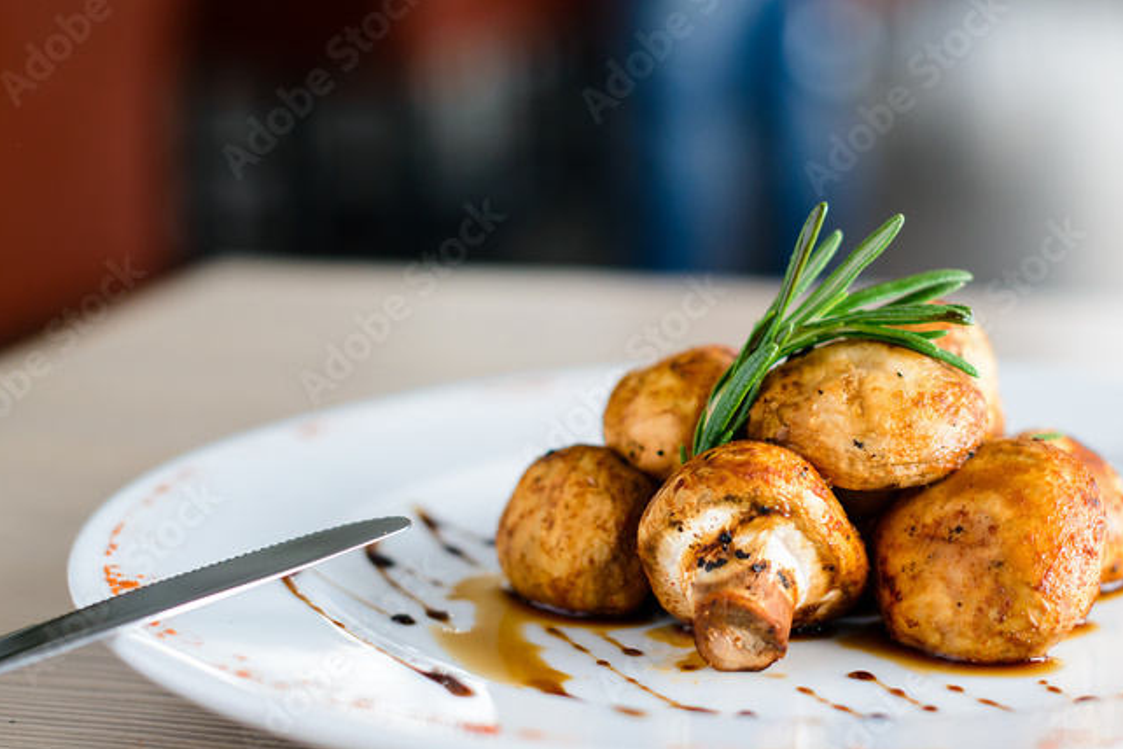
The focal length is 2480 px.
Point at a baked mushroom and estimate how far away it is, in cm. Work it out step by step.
Pixel: (994, 555)
Endpoints: (889, 630), (1094, 483)
Span in pixels = sqrt((1094 - 889)**2 + (630 - 483)**2) = 252 px
Real span ~ 4.5 cm
Depth = focal length * real span / span in pixels = 2480 * 4.5 / 252 = 44.3 cm
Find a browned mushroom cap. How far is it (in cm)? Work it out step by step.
Pixel: (871, 413)
Endpoints: (756, 403), (987, 424)
Span in pixels = sqrt((987 - 756)**2 + (424 - 403)**2) = 232 px
Real span ~ 4.2 cm
Depth = focal length * real span / span in pixels = 2480 * 4.2 / 232 = 44.9 cm
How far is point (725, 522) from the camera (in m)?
0.434
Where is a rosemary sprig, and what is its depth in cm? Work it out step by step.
Pixel: (833, 321)
Endpoints: (697, 422), (966, 272)
Span in pixels = sqrt((966 - 697)**2 + (422 - 272)**2) = 308 px
Real span ~ 5.8 cm
Depth = focal length * real span / span in pixels = 2480 * 5.8 / 308 = 46.7 cm
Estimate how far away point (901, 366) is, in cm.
45.5
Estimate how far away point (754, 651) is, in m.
0.432
